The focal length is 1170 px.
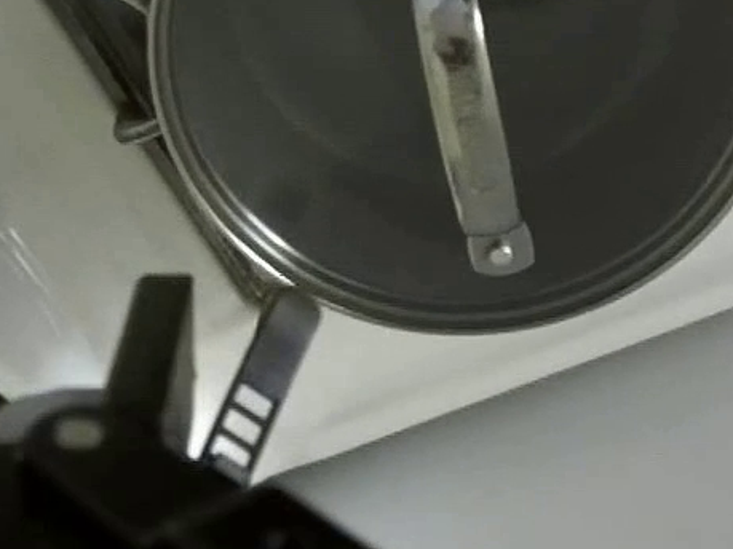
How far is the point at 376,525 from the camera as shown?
0.529 m

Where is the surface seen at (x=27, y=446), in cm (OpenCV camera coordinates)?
(-3.3, 1.6, 11.2)

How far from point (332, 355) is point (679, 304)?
14.7 centimetres

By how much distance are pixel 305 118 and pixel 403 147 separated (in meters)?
0.029

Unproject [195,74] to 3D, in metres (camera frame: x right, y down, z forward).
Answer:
(-0.048, -0.056, 0.322)

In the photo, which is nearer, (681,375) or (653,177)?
(653,177)

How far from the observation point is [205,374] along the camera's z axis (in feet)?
1.742

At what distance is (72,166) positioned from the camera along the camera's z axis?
47.8 centimetres

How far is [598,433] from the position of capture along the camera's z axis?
504 mm

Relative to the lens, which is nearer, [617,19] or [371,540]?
[617,19]

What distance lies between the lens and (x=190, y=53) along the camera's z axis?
31.8 cm

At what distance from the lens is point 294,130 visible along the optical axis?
0.337 meters

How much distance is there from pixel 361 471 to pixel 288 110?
25.1cm

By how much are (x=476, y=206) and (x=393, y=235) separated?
0.061 meters

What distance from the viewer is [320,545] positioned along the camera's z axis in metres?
0.092

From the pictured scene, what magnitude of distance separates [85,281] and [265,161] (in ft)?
0.640

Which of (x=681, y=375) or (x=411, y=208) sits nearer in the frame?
(x=411, y=208)

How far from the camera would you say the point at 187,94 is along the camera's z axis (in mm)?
325

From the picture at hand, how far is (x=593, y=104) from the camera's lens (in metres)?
0.332

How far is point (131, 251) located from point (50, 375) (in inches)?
3.04

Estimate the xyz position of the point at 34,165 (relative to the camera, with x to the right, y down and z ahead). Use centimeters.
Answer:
(-13.8, -4.6, 47.7)
